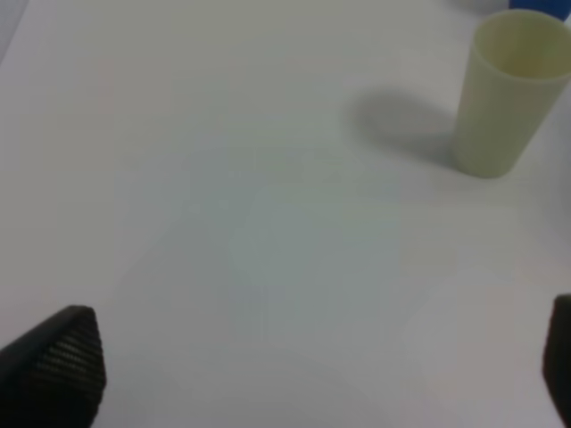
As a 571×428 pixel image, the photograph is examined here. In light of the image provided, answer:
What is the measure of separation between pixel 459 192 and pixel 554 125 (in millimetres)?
116

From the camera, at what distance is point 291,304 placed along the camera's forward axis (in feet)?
1.144

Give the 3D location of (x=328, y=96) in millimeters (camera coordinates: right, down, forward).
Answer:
(39, -100, 477)

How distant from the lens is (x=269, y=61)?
0.511 m

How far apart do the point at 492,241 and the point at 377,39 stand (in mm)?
247

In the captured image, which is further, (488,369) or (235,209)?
(235,209)

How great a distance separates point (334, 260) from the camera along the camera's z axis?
1.211 feet

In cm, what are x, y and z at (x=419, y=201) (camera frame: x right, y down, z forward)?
(10.0, -0.7, 40.1)

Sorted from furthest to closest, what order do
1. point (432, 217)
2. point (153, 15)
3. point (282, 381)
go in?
point (153, 15), point (432, 217), point (282, 381)

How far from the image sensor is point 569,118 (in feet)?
1.492

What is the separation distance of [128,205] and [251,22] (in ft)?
0.826

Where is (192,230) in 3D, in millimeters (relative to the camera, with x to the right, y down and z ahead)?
(-66, 14, 388)

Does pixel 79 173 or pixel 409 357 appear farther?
pixel 79 173

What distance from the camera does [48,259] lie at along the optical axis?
1.229 ft

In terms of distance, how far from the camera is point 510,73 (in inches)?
15.26

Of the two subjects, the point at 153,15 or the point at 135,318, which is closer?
the point at 135,318

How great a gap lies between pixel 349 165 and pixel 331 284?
0.362 ft

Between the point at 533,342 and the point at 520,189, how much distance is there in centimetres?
12.5

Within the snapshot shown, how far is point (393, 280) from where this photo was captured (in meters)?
0.359

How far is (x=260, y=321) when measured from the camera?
34.1 centimetres

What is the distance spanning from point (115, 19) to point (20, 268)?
0.303m

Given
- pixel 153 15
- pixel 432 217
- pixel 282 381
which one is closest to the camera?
pixel 282 381

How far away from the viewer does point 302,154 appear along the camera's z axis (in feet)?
1.421
